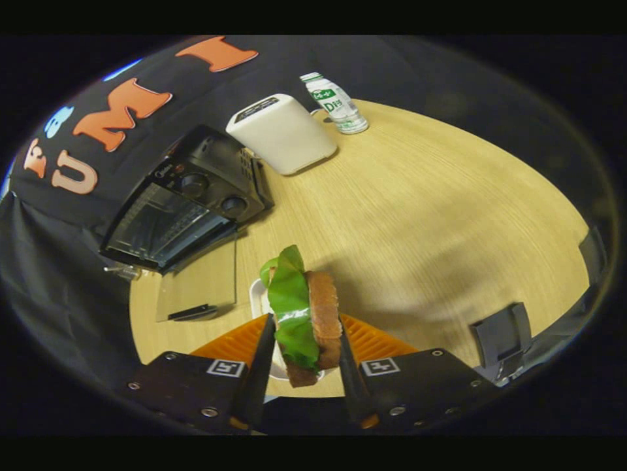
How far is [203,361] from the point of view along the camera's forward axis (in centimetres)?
6.6

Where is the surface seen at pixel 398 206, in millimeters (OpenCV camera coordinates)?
(105, -42, 247)

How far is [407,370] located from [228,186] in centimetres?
29.9

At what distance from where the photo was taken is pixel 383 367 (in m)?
0.066

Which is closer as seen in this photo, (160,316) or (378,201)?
(378,201)

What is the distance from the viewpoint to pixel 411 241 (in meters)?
0.219

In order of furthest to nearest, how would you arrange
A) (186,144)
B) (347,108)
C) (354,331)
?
1. (347,108)
2. (186,144)
3. (354,331)

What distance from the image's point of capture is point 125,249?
13.96 inches

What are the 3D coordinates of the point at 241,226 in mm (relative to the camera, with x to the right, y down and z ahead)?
(-130, -21, 374)

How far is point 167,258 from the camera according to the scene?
1.407ft

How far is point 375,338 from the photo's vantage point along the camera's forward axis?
0.100 meters

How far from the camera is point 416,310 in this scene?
183 millimetres

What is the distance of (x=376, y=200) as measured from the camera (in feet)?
0.874

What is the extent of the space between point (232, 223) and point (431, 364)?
1.161ft

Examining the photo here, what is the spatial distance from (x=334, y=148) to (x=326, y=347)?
1.149 feet

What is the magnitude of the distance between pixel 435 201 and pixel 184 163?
1.025 feet

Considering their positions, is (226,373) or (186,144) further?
(186,144)

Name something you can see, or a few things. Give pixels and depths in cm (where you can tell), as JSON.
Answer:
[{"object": "black toaster oven", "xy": [185, 203]}, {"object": "wooden table", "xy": [436, 216], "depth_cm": 21.6}, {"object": "white box-shaped appliance", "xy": [283, 134], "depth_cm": 30.0}, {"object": "dark clamp-like fixture", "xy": [501, 337]}, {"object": "green label", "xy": [335, 103], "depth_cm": 32.7}, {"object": "white dish", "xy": [257, 297], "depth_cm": 23.7}]
